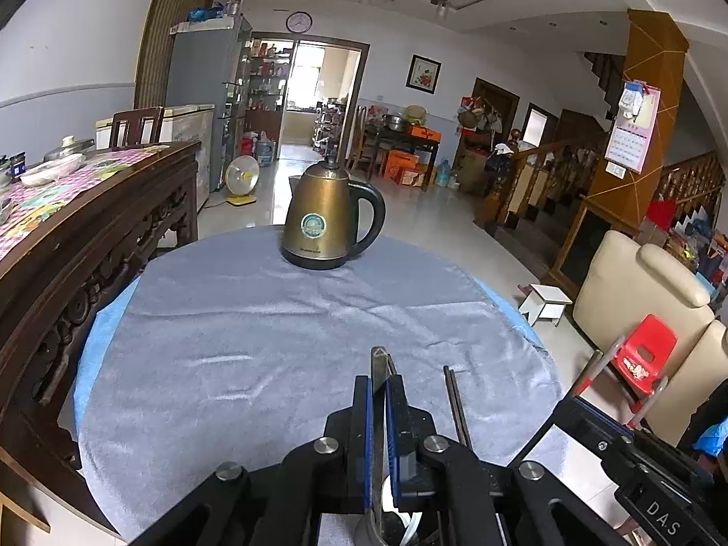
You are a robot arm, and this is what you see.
Q: the brass kettle, width
[A] 42.9 cm
[B] 82.3 cm
[C] 22.4 cm
[D] 157.9 cm
A: C
Q: how far away is the brass kettle from the camera in this shot
[A] 61.3 cm
[B] 23.1 cm
[C] 37.6 cm
A: A
